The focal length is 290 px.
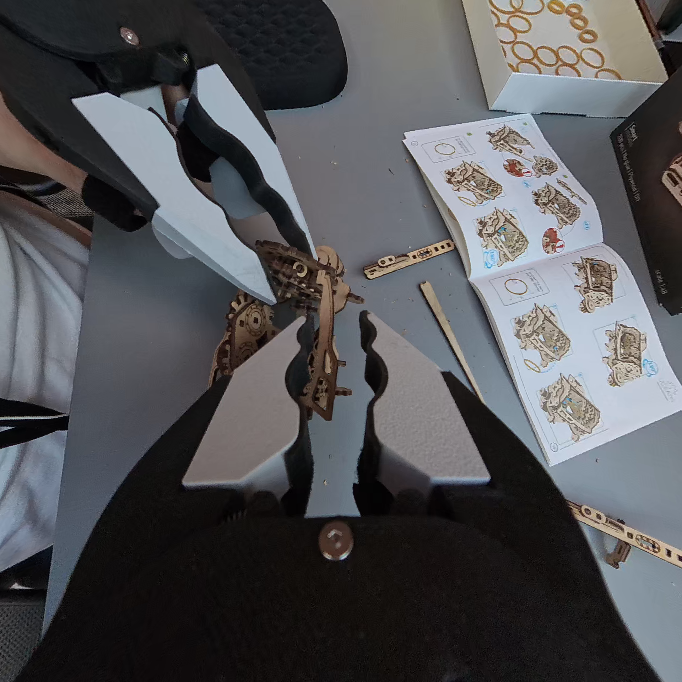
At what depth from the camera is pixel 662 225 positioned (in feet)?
0.822

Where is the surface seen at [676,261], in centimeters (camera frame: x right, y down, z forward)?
(28.3, -6.7, 24.1)

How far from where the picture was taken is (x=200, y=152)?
0.518ft

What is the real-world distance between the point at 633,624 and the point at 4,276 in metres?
0.468

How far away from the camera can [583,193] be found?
259 mm

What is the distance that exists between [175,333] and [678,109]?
44.3 centimetres

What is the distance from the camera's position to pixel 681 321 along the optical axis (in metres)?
0.252

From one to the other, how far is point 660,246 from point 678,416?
0.479 feet

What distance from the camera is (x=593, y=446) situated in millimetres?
216

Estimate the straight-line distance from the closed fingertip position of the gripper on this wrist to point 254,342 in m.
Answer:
0.050

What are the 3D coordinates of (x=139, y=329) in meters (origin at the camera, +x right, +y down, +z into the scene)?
(-0.140, -0.008, 0.199)

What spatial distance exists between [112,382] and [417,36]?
431 mm

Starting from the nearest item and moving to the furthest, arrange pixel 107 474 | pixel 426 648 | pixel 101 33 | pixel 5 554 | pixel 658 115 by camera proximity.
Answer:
1. pixel 426 648
2. pixel 101 33
3. pixel 107 474
4. pixel 5 554
5. pixel 658 115

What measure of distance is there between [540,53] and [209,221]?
1.393 ft

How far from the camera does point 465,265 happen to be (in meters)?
0.238

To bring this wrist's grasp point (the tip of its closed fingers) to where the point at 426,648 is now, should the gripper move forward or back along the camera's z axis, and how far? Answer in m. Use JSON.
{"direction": "back", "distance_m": 0.114}

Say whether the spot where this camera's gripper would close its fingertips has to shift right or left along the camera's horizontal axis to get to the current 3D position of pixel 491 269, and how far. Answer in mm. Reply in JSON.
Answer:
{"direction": "right", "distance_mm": 127}

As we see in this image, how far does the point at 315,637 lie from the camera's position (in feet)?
0.131

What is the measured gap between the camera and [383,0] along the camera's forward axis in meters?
0.306

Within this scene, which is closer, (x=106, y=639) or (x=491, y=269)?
(x=106, y=639)

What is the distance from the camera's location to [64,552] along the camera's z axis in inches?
6.49

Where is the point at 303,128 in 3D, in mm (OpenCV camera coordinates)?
(-33, -190, 256)

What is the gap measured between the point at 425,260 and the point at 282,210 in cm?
13.1

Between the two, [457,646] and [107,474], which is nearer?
[457,646]

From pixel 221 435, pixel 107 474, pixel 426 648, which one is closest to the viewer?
pixel 426 648

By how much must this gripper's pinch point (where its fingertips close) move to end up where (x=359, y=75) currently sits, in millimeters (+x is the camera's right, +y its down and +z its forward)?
(19, -245, 125)

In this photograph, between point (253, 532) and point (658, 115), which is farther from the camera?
point (658, 115)
